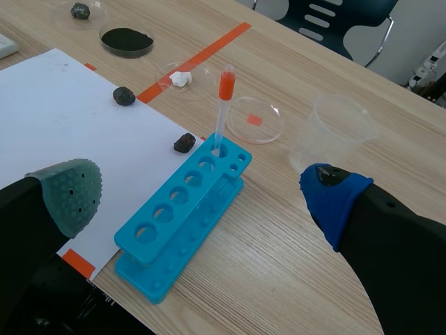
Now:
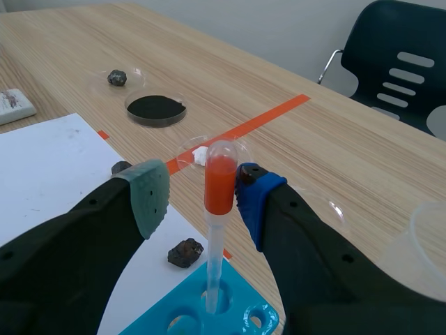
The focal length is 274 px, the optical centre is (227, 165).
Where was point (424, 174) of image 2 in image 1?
[331, 82]
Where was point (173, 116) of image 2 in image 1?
[145, 47]
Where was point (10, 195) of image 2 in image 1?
[38, 120]
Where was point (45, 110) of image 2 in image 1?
[25, 46]
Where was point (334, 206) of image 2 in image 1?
[274, 108]
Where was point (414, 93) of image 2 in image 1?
[334, 14]
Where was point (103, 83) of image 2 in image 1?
[66, 16]
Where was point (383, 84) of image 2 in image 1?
[310, 5]
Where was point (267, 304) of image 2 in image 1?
[245, 151]
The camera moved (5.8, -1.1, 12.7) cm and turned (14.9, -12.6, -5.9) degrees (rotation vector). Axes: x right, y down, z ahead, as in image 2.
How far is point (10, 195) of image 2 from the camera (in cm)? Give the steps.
Same point in image 1: (38, 120)
Lens distortion: too large to triangulate
Estimated depth ~ 26.7 cm
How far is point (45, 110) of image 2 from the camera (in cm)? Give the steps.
Same point in image 1: (25, 46)
Lens distortion: small
With the camera's turn undone = (25, 46) rotated by (-14.9, 12.6, 5.9) degrees = (124, 119)
Parallax in x = 124 - 45 = 79 px
Pixels from centre = 124 - 227 = -103 px
Depth = (focal length * move right - pixels from centre * move ahead) / parallax = (274 * 5.8 - (-103) * 12.7) / 79 = (1589.2 - (-1308.1)) / 79 = 2897.3 / 79 = 36.7 cm
